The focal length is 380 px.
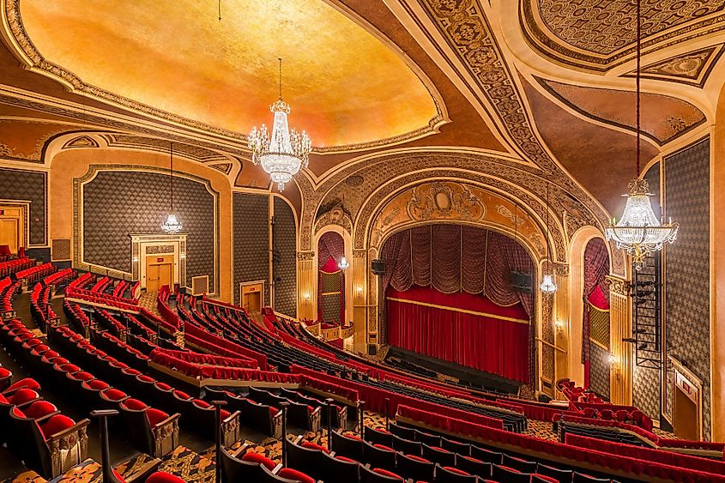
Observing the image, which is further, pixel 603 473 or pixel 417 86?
pixel 417 86

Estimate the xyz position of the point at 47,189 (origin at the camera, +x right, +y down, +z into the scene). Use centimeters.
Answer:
(-802, -133, 967)

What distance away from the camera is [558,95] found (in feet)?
16.8

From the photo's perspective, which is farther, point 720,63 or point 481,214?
point 481,214

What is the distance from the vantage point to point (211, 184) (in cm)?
1252

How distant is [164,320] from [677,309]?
952cm

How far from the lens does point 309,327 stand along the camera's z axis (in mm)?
13703

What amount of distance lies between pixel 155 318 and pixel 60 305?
5.80ft

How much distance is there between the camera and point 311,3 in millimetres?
5574

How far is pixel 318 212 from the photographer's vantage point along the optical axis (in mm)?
14391

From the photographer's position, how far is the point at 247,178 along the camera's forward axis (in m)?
12.8

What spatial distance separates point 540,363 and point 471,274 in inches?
142

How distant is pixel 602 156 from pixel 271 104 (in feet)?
23.4

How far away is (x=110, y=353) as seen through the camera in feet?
15.8

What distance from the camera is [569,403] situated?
8.07 meters

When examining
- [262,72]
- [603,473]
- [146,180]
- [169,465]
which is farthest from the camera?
[146,180]

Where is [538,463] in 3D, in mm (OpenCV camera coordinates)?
(1526, 1928, 3295)

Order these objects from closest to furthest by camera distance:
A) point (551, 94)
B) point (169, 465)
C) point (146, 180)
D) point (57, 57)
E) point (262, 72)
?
1. point (169, 465)
2. point (551, 94)
3. point (57, 57)
4. point (262, 72)
5. point (146, 180)

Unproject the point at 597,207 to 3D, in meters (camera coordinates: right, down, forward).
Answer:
(5.01, -0.73, 8.10)

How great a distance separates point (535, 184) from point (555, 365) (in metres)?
5.70

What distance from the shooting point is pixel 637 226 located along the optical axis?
3.57 metres

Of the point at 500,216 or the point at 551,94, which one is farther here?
the point at 500,216

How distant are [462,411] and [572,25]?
4.52 meters
